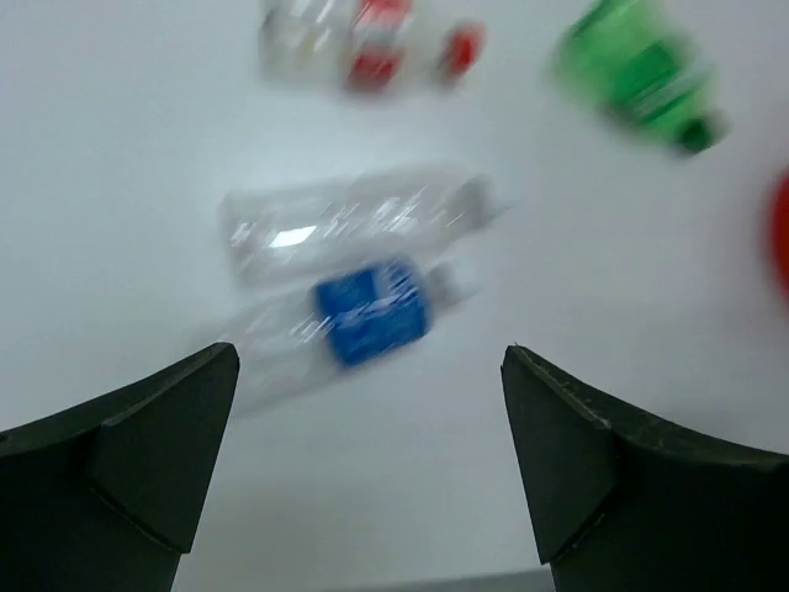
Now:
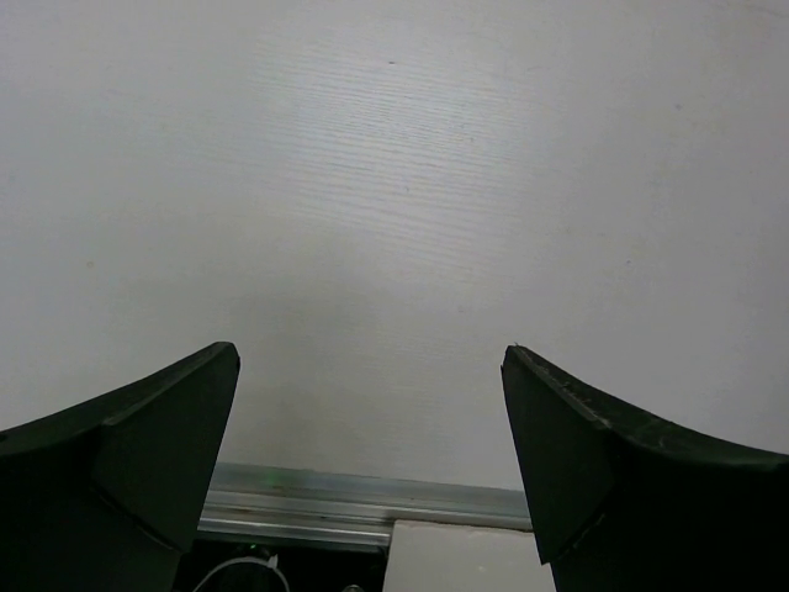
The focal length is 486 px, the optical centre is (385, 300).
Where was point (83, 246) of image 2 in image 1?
out of view
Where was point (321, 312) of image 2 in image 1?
hidden
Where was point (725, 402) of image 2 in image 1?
hidden
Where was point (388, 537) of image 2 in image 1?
out of view
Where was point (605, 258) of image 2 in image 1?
[466, 349]
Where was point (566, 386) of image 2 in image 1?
on the gripper
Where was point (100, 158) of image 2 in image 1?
out of view
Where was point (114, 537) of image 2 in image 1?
on the gripper
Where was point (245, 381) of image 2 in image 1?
hidden
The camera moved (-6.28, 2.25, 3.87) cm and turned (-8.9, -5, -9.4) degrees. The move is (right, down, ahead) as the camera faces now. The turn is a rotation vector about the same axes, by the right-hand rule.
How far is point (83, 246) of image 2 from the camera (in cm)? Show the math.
Same point in image 1: out of view, so can't triangulate
Depth by eye: about 31.4 cm
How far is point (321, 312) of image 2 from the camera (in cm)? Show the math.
Same point in image 1: hidden, so can't triangulate
Depth by eye: about 33.4 cm
